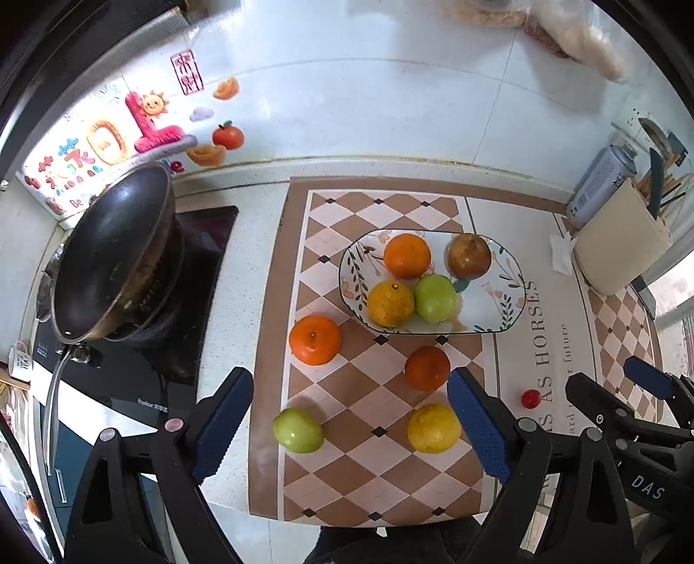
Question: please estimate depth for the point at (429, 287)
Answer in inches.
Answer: 12 in.

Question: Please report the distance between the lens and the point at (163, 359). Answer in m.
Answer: 0.34 m.

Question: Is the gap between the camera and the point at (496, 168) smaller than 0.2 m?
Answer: No.

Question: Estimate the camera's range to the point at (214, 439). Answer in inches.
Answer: 3 in.

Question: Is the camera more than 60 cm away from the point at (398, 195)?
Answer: No.

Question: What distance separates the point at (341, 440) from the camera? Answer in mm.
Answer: 298 mm.

